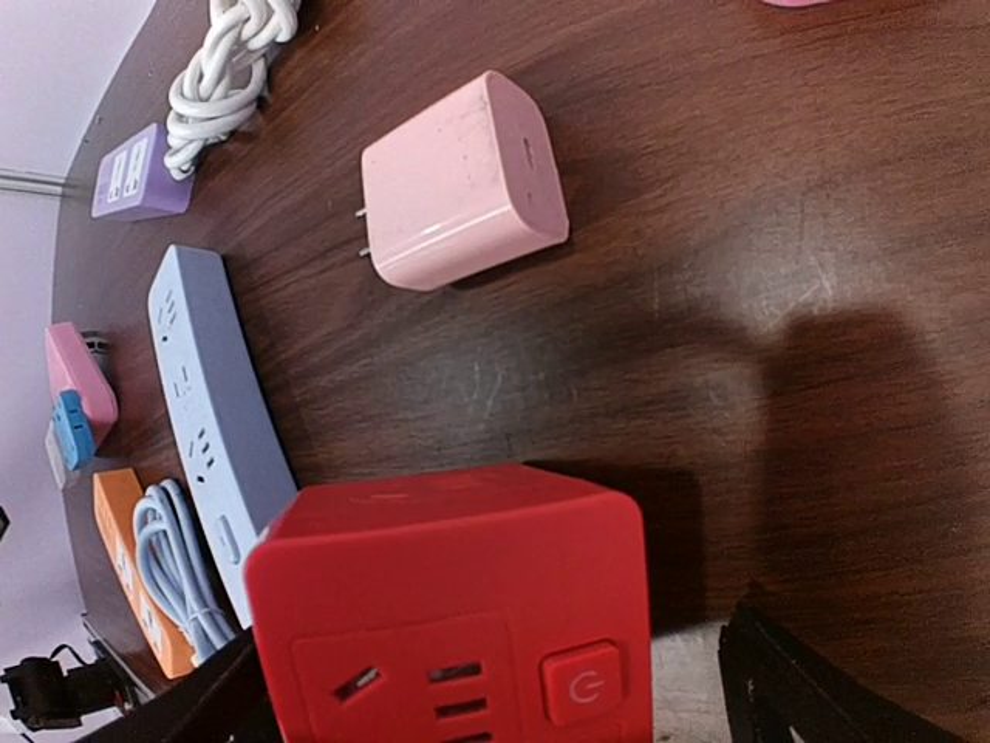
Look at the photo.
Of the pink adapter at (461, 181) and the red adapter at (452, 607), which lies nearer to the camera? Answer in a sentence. Between the pink adapter at (461, 181) and the red adapter at (452, 607), the one that comes first in depth is the red adapter.
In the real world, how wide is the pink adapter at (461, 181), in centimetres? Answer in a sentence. The real width of the pink adapter at (461, 181) is roughly 4.9 cm.
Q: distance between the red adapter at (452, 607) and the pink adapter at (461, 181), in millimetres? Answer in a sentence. The distance separating the red adapter at (452, 607) and the pink adapter at (461, 181) is roughly 84 mm.
